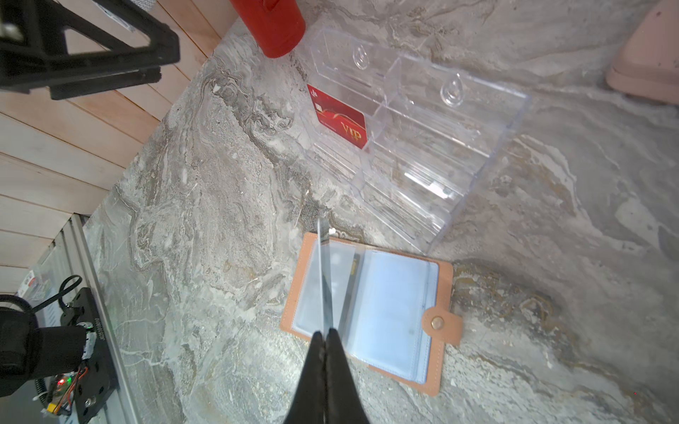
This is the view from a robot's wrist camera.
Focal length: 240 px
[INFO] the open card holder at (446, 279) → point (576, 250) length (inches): 4.0
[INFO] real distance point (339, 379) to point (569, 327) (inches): 8.6
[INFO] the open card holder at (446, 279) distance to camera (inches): 8.7
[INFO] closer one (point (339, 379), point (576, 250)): point (339, 379)
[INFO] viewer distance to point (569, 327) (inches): 7.2
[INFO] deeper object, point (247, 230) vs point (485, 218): point (247, 230)
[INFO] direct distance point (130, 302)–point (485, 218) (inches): 19.9
